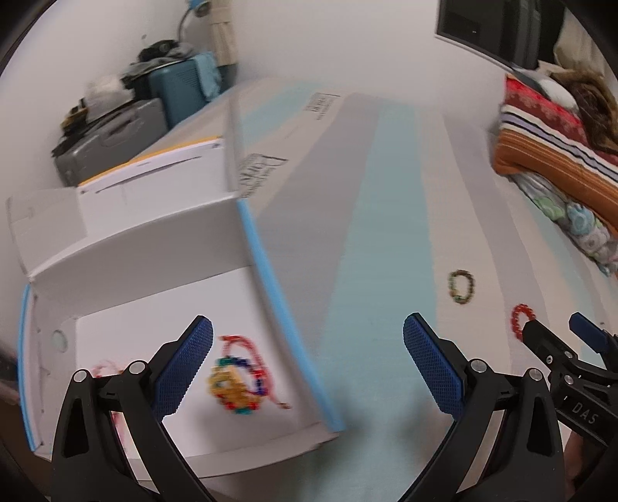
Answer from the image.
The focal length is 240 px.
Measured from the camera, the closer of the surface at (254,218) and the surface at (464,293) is the surface at (464,293).
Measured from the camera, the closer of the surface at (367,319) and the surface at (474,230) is the surface at (367,319).
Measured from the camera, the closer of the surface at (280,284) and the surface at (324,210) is the surface at (280,284).
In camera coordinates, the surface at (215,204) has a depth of 22.6 cm.
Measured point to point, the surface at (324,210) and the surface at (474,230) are 32.2 cm apart.
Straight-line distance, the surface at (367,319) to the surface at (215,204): 21.8 cm.
